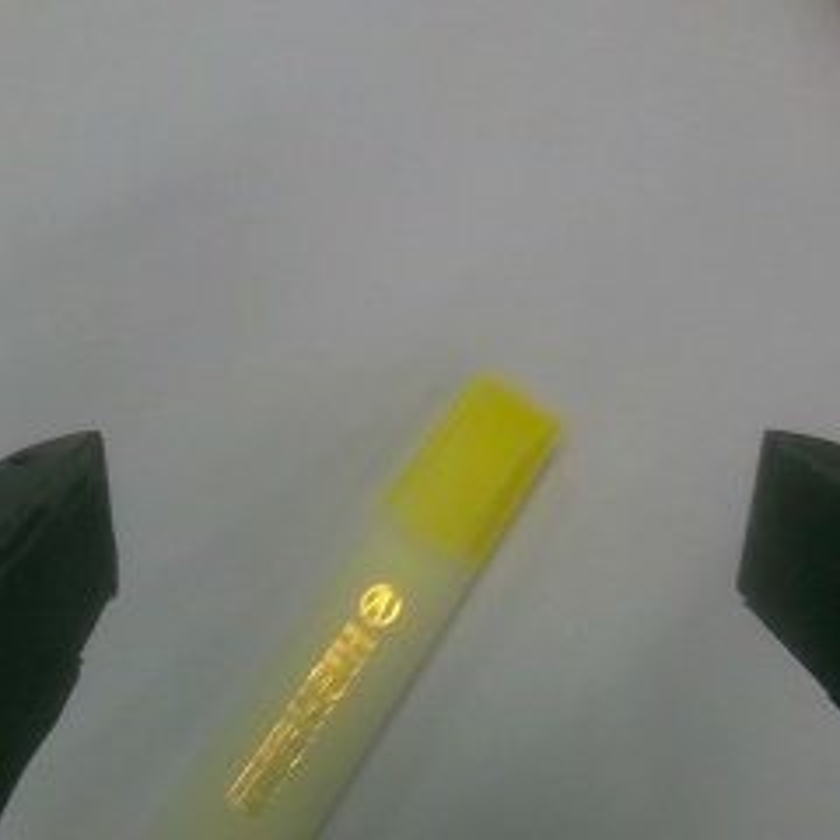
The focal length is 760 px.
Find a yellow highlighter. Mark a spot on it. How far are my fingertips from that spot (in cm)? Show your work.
Where the fingertips would meet: at (420, 463), depth ≈ 11.2 cm
Yellow highlighter: at (271, 775), depth ≈ 14.3 cm
Ahead = object depth − fingertip depth = 14.3 − 11.2 = 3.1 cm
Right of the fingertips ≈ -2.5 cm
Down from the fingertips ≈ 6.1 cm
Straight-line distance = √(ahead² + right² + down²) = √(3.1² + (-2.5)² + 6.1²) = 7.3 cm
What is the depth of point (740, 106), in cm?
22.4
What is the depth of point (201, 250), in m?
0.19
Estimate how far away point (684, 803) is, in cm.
14.4
